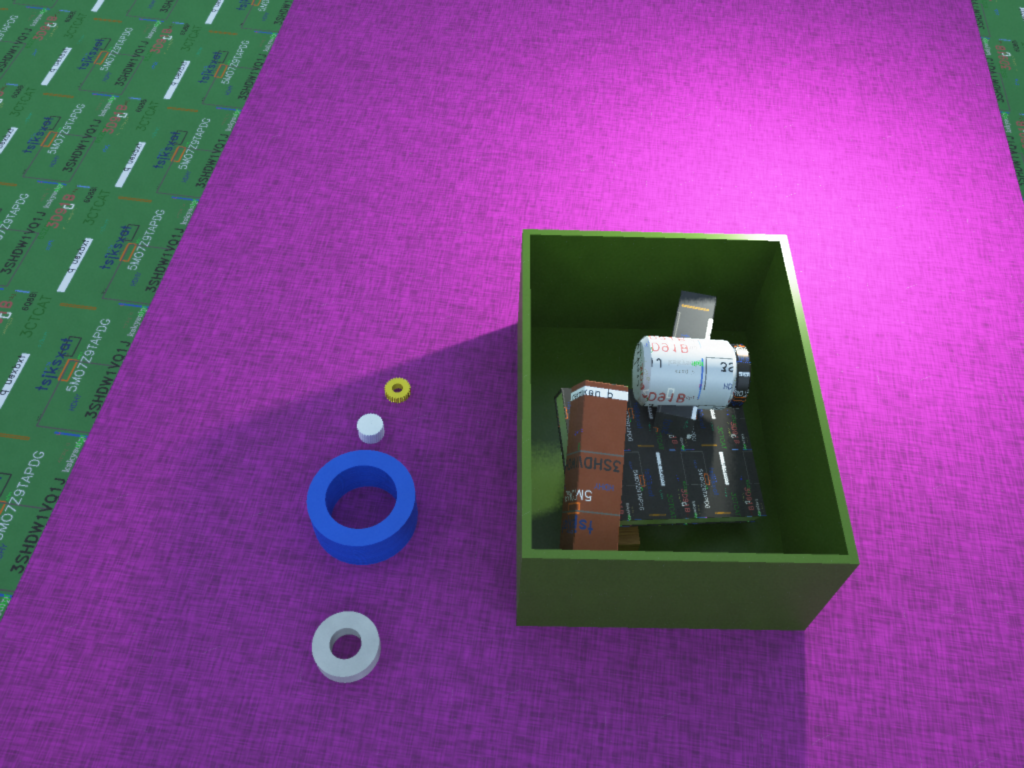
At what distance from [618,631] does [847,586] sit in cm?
25.5

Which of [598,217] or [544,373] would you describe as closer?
[544,373]

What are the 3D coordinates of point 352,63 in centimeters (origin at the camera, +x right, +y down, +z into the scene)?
(-25.6, -51.4, 146.8)

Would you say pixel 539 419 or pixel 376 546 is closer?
pixel 376 546

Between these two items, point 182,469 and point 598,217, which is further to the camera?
point 598,217

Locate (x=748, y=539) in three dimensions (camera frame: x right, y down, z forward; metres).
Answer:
(0.260, 0.171, 1.007)

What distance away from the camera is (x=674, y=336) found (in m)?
1.012

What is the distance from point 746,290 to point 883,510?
29.9cm

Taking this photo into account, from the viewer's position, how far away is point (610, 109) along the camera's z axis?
1420 mm

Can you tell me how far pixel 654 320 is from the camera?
1156 mm

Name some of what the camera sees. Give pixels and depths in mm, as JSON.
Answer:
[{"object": "box", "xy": [594, 467], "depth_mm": 882}]

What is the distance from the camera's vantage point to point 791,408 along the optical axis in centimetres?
98.3

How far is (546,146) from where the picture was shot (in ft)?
4.488

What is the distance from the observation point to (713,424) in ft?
3.298

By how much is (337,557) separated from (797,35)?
45.93 inches

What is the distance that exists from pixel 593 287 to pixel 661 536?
1.009ft

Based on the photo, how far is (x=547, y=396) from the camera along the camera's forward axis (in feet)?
3.634

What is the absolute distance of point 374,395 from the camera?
1105 mm
